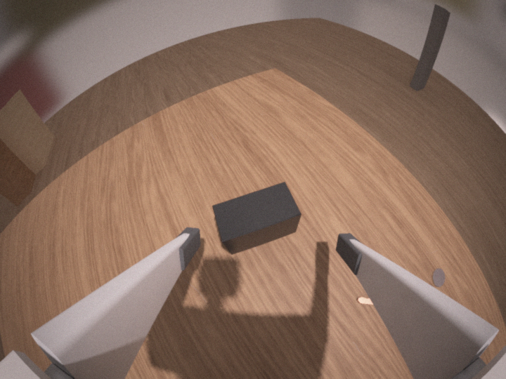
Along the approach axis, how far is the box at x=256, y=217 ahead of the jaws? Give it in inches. 0.5 in
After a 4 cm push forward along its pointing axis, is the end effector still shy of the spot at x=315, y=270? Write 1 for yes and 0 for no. 0
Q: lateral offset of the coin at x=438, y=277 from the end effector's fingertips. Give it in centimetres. 18.6 cm right
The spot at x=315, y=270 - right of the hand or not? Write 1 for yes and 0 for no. 1
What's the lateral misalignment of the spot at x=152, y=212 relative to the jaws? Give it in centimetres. 12.9 cm left
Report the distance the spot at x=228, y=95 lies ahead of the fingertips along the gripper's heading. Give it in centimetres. 20.7 cm
